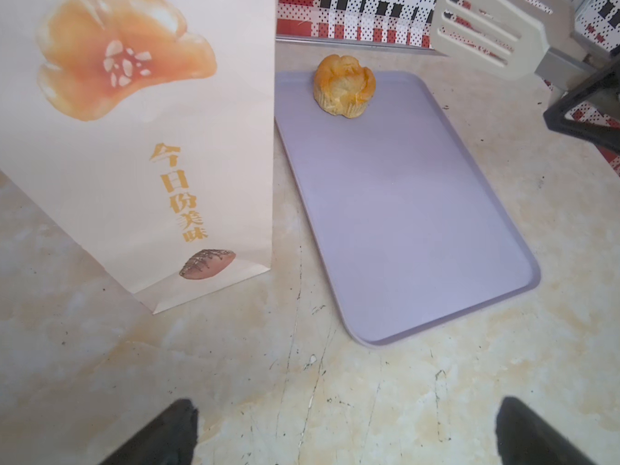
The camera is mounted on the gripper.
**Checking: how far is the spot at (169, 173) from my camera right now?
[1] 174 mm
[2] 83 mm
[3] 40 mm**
1

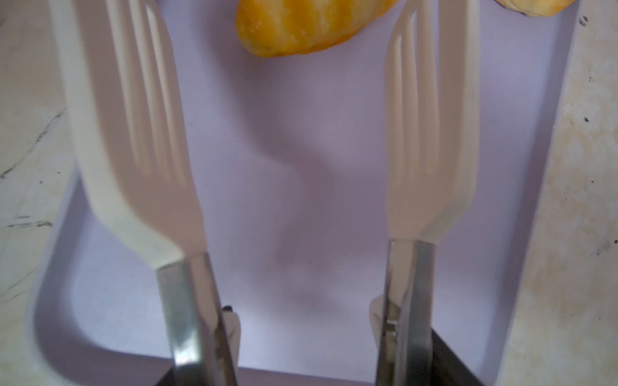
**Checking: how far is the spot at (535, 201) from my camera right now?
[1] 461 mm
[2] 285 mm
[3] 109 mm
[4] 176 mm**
4

